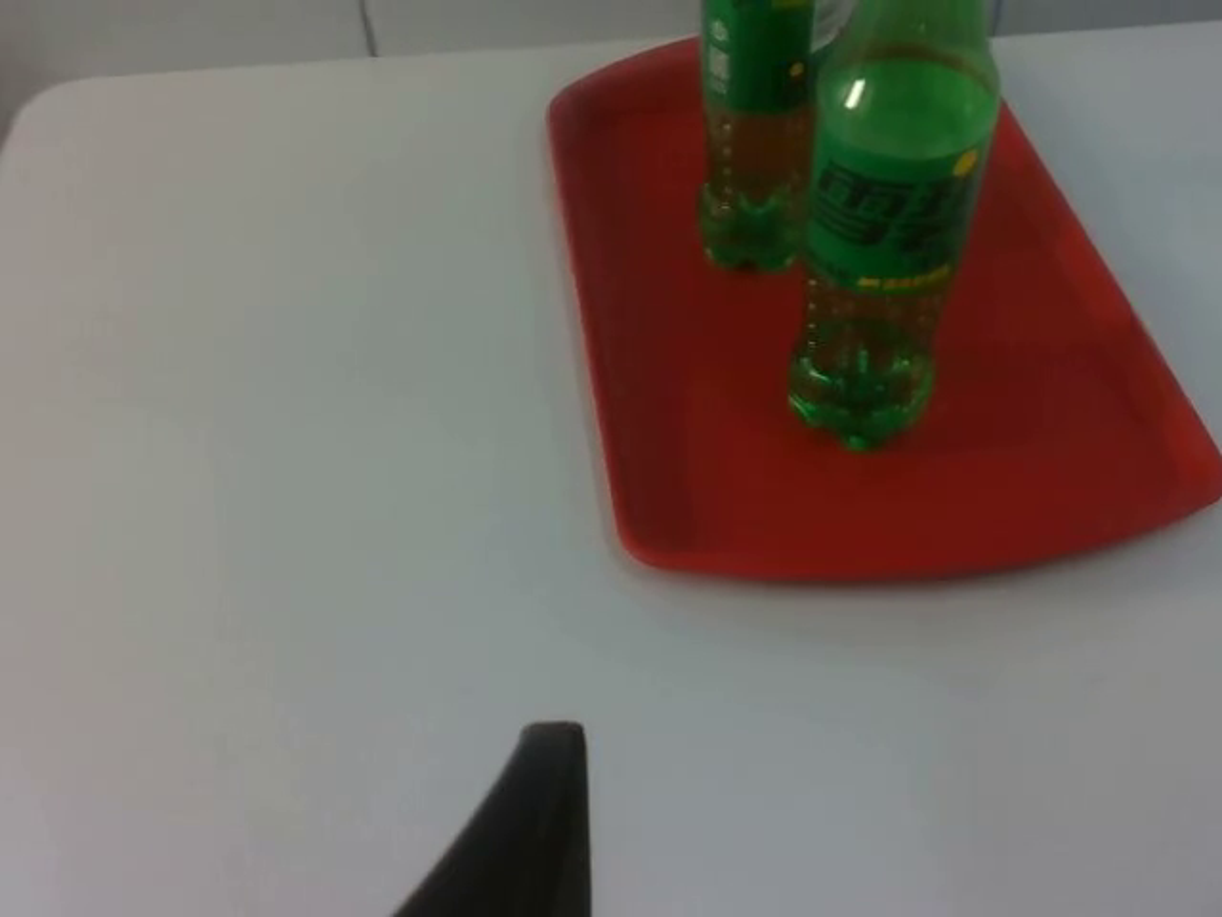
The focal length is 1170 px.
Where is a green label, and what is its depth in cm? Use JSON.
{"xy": [757, 39], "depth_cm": 48.6}
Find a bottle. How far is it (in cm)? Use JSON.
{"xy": [909, 86], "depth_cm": 38.7}
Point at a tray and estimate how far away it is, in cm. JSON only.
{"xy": [1062, 444], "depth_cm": 51.3}
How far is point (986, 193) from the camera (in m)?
0.626
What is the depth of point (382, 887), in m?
0.396
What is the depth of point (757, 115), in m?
0.515
